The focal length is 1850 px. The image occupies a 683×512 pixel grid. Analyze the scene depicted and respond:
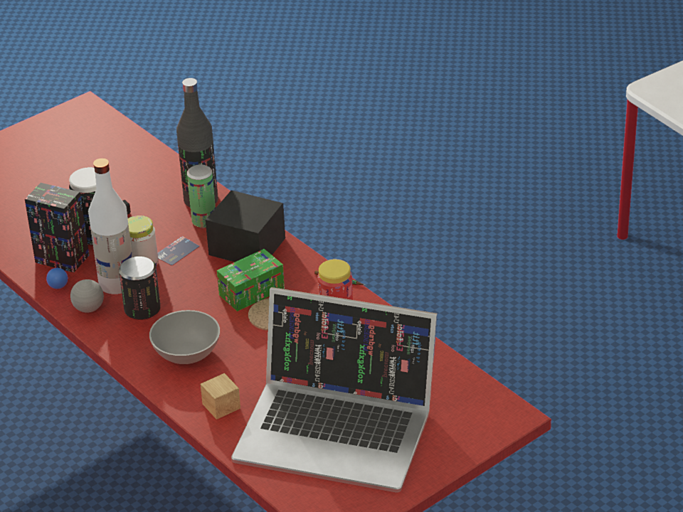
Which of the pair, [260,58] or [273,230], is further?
[260,58]

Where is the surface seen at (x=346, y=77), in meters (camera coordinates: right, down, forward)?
(0.014, -0.534, 5.541)

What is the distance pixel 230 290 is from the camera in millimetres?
3718

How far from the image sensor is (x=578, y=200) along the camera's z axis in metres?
5.01

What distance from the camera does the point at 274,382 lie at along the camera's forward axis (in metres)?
3.53

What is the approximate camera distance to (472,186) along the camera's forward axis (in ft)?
16.66

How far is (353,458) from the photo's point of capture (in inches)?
132.56

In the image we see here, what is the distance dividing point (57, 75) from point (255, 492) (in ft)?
8.44

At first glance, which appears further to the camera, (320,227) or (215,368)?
(320,227)

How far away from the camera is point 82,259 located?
386.7cm

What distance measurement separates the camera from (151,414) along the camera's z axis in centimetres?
438.6

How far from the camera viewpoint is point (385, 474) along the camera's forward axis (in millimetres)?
3331

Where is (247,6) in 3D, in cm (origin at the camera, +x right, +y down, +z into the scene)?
(-30.1, -79.8, 589.9)

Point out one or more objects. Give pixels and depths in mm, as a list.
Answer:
- card (177, 250): 3897 mm
- bottle (194, 139): 3901 mm

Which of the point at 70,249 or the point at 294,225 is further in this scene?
the point at 294,225

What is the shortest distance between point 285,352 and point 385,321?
21.2cm

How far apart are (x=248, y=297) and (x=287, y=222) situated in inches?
49.38

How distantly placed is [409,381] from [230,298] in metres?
0.47
